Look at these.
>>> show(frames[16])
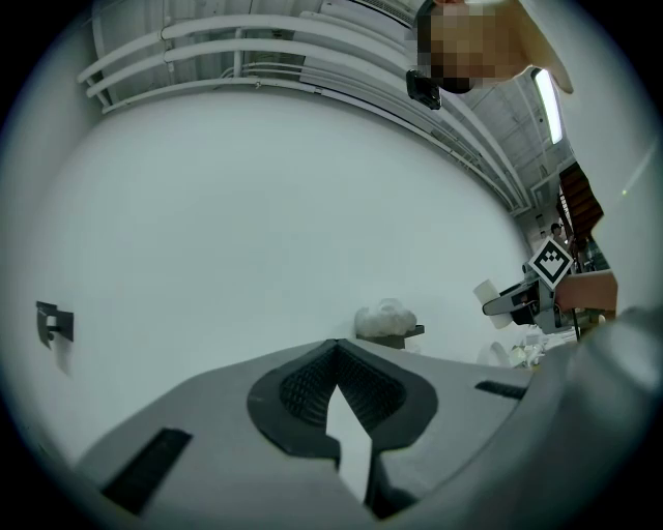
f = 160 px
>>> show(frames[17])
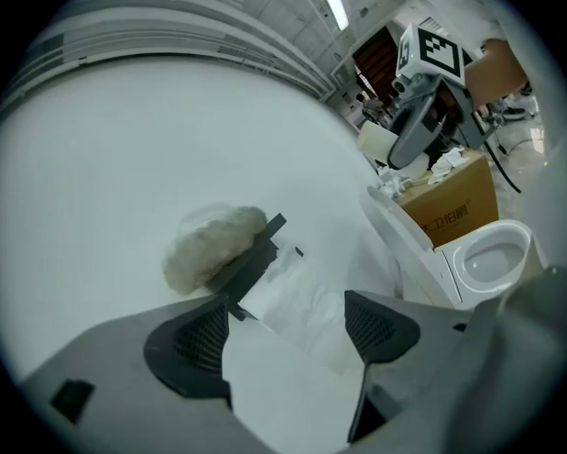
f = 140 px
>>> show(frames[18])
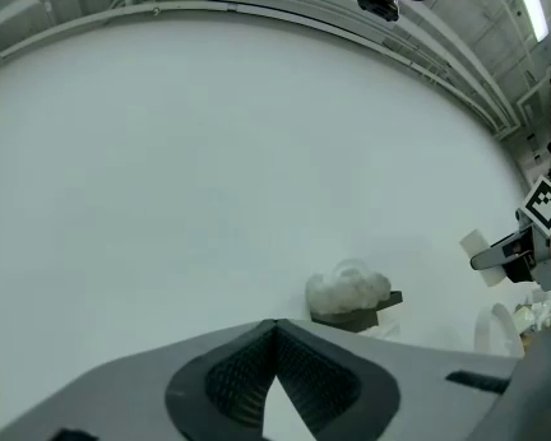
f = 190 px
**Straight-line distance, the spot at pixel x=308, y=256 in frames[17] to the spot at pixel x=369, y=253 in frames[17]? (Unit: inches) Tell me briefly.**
approx 14.4 inches

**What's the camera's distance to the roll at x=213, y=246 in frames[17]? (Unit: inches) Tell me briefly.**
Somewhere near 5.0 inches.

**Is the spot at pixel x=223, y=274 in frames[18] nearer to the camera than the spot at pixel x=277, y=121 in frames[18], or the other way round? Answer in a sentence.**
The nearer one is the spot at pixel x=223, y=274 in frames[18].

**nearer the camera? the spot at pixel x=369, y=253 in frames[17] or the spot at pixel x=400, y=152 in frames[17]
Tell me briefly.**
Should be the spot at pixel x=400, y=152 in frames[17].

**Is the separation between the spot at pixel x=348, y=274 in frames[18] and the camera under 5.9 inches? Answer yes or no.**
No

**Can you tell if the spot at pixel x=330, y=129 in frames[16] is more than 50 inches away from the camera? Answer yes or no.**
No

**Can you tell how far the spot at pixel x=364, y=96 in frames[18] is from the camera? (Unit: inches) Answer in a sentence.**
I'd say 26.6 inches.

